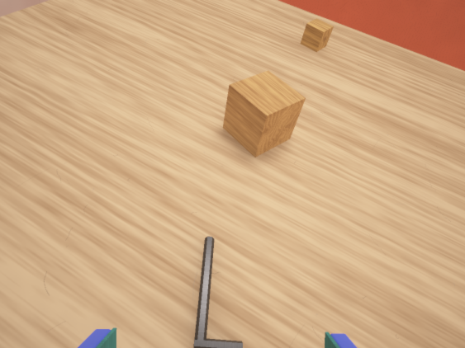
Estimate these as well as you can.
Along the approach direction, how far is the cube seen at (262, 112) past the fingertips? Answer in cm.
13.8

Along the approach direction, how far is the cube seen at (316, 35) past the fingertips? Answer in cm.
30.2

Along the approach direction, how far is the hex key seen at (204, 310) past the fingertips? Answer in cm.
7.8

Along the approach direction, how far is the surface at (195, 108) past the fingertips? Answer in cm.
20.7

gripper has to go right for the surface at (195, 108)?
No

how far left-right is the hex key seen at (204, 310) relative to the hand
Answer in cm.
1.2 left

